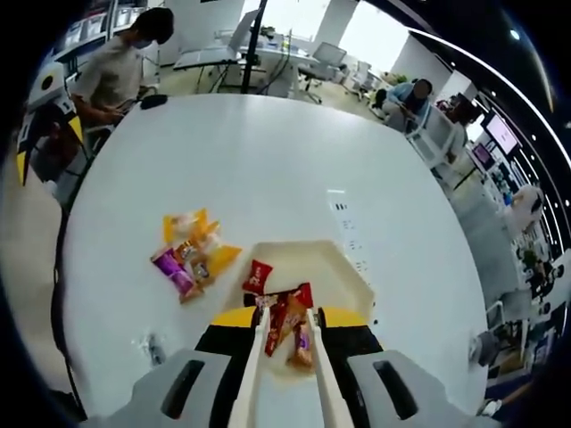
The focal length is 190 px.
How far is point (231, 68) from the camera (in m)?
1.943
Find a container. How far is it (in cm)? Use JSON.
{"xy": [343, 267], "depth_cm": 27.6}
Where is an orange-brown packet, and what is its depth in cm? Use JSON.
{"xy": [291, 323], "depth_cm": 21.5}
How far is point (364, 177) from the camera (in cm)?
44.9
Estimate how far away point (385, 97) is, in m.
1.735
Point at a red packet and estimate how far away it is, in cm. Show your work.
Pixel: (259, 276)
Endpoints: (251, 293), (262, 262)
Apparent size = √((262 - 251)² + (293 - 262)²) = 33 px
Actual size ≈ 4.4 cm
Depth = focal length · actual size / apparent size = 190 · 4.4 / 33 = 25.3 cm
